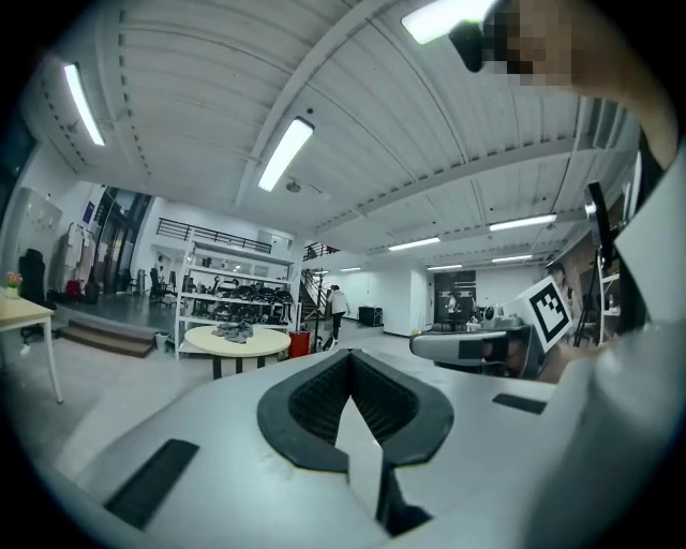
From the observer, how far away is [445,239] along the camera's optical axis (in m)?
3.483

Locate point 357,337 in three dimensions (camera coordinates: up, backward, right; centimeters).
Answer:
(-207.7, -507.4, 34.4)

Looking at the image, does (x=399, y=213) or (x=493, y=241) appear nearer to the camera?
(x=399, y=213)

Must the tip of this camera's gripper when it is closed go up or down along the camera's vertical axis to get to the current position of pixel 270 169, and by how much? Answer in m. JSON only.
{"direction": "up", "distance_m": 1.230}

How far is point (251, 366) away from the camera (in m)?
2.112

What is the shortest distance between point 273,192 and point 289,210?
2.086 ft

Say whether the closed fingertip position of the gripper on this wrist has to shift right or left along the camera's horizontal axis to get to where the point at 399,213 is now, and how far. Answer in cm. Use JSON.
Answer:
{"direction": "right", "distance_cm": 101.1}

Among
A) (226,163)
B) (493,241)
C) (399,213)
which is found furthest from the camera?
(493,241)

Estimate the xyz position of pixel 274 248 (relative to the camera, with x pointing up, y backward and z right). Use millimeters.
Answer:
(1400, -8370, -3937)

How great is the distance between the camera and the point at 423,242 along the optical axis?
3.210 meters

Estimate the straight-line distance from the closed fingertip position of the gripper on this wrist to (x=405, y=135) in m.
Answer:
2.077

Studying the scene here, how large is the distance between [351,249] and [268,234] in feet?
19.447

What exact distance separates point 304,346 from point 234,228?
24.074 ft

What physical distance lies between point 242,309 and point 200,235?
6.461 m

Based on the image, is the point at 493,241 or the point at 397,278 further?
the point at 397,278

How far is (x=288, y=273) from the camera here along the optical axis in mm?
3360

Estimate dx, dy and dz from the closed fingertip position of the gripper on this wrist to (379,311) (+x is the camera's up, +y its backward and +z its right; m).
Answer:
(-1.360, -5.782, 1.227)

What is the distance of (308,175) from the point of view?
7.016ft

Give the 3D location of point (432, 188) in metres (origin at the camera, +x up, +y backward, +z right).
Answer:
(1.165, -1.902, 1.162)

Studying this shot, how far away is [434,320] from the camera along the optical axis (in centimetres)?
632.7

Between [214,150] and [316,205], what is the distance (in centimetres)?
190.6

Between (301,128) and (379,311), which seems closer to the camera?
(301,128)

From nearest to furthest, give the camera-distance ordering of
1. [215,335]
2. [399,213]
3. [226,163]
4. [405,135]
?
[215,335] → [405,135] → [226,163] → [399,213]

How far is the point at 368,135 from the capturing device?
4.697 feet

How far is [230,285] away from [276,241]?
6722 millimetres

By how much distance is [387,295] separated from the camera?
19.244ft

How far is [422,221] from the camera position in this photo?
311.7 centimetres
